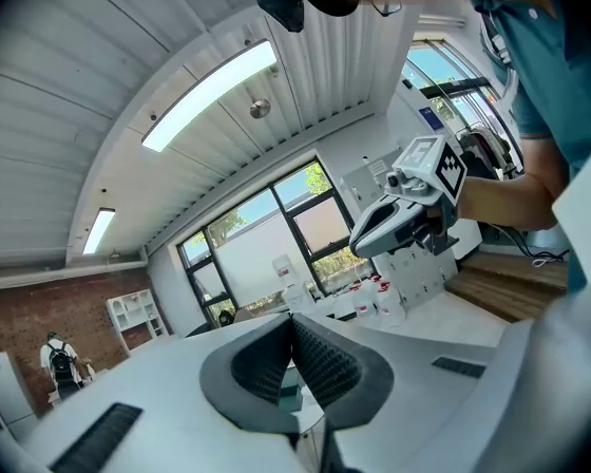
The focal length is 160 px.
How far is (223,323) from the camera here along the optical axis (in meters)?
2.854

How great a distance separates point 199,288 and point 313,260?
277.5cm

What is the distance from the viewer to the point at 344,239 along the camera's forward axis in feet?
9.024

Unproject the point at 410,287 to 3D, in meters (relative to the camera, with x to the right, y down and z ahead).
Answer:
(1.476, 0.655, 1.768)

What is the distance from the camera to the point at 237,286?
3.140 metres

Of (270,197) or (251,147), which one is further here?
(270,197)

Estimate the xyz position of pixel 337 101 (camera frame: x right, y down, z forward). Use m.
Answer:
(0.678, -2.102, 2.021)

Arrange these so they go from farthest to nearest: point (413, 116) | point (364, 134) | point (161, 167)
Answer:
1. point (364, 134)
2. point (413, 116)
3. point (161, 167)

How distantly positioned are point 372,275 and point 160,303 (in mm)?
4919

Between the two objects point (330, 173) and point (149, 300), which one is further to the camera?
point (149, 300)

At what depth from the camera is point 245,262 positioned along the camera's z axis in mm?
3099

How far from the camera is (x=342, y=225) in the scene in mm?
2788

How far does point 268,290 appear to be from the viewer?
3025 mm

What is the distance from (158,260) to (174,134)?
11.522 ft

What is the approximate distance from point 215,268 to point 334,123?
365.0 centimetres

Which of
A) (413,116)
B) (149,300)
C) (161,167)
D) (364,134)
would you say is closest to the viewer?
(161,167)

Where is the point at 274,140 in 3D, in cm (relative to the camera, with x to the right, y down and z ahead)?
(-32.2, -156.2, 235.1)

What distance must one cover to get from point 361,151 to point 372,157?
203mm

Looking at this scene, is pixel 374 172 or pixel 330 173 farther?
pixel 330 173

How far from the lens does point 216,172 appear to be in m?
2.349

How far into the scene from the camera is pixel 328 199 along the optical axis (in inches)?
110.30

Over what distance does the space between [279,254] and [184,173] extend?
210.2 centimetres

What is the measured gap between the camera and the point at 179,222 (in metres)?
2.871
